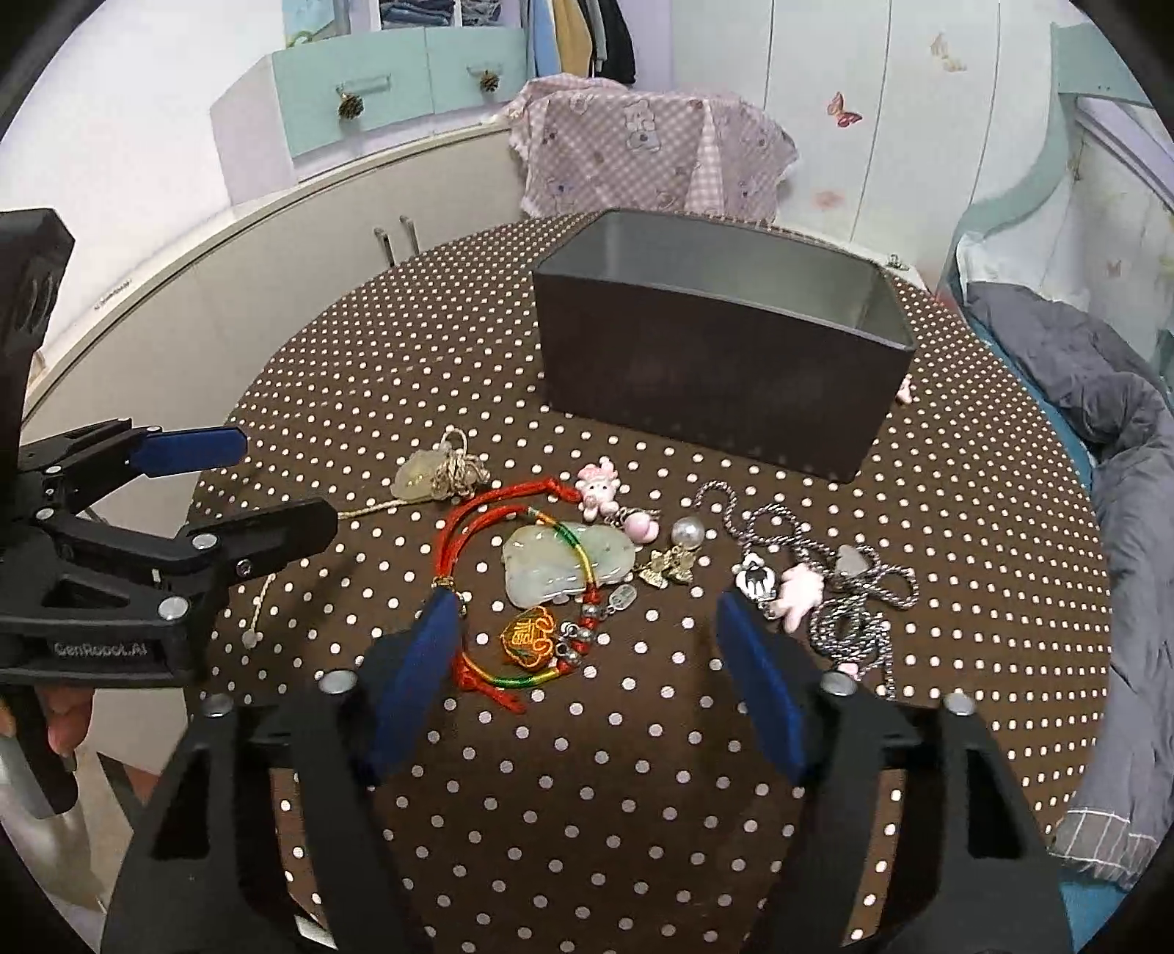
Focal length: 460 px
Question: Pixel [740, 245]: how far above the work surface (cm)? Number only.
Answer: 5.8

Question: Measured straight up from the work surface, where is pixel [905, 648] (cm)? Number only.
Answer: 0.0

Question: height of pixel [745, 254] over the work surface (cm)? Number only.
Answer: 5.3

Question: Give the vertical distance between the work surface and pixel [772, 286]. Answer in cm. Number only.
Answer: 3.9

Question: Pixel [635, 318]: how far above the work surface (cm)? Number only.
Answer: 5.4

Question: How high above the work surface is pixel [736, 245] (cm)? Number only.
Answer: 5.7

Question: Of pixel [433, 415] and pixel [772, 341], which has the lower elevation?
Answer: pixel [433, 415]

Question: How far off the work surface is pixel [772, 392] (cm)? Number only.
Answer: 3.6

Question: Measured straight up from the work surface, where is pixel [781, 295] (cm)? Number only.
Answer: 3.5

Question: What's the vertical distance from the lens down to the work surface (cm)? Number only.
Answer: 13.2

